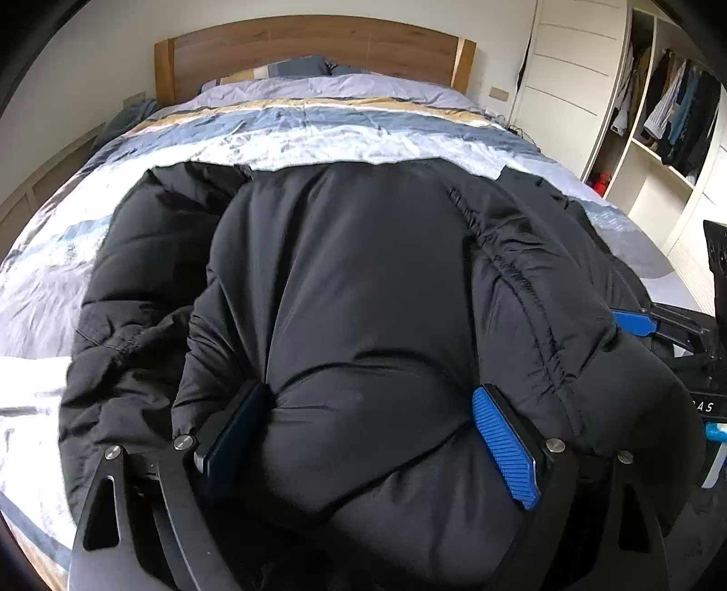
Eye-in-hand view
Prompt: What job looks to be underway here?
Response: Handling a puffy black garment, maybe folding it

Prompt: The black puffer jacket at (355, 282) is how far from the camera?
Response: The depth is 11.1cm.

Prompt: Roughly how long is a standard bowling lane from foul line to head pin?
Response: 60 feet, about 18.3 m

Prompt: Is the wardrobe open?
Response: Yes, it's open.

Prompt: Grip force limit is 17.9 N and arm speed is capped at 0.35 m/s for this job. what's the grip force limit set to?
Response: 17.9 N

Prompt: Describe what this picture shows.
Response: Black grippers with blue pads are holding a puffy black garment in front of a bed with striped bedding, with an open wardrobe at the right.

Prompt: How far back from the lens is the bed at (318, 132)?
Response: About 51.8cm.

